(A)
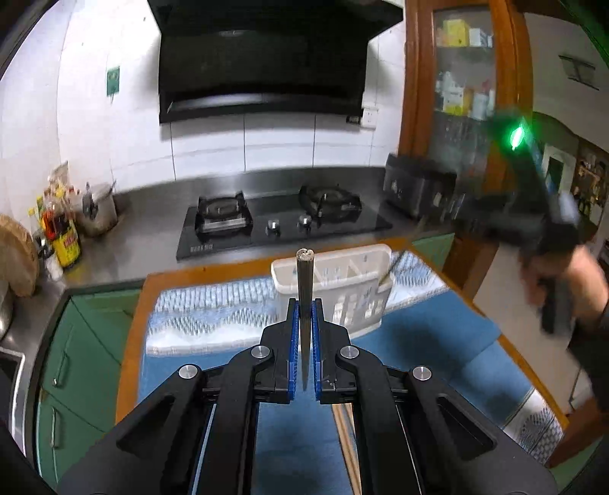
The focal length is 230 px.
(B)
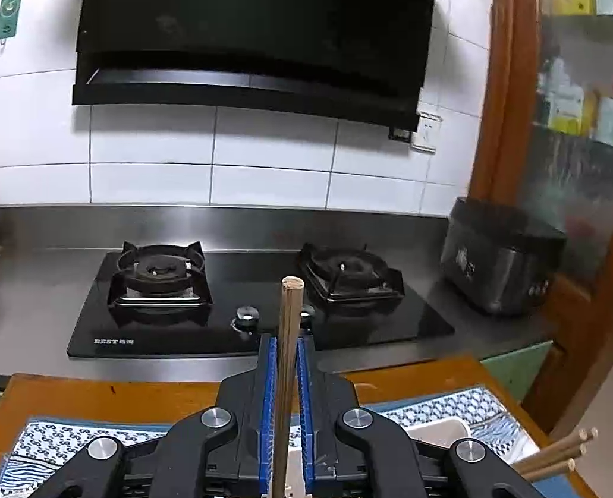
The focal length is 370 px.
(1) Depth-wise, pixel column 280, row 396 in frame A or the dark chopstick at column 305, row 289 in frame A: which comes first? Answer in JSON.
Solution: {"answer": "pixel column 280, row 396 in frame A"}
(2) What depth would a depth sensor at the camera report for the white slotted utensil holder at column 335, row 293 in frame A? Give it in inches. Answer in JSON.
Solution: {"answer_in": 12.4}
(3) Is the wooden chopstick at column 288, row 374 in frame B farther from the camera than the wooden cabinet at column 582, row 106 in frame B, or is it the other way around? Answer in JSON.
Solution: {"answer": "wooden cabinet"}
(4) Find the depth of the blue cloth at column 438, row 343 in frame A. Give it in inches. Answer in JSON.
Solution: {"answer_in": 14.4}
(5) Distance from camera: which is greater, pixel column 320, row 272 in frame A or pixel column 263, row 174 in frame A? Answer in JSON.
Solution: {"answer": "pixel column 263, row 174 in frame A"}
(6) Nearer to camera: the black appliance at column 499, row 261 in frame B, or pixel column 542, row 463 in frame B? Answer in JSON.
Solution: {"answer": "pixel column 542, row 463 in frame B"}
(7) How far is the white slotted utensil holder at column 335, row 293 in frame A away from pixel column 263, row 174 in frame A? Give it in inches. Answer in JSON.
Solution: {"answer_in": 33.1}
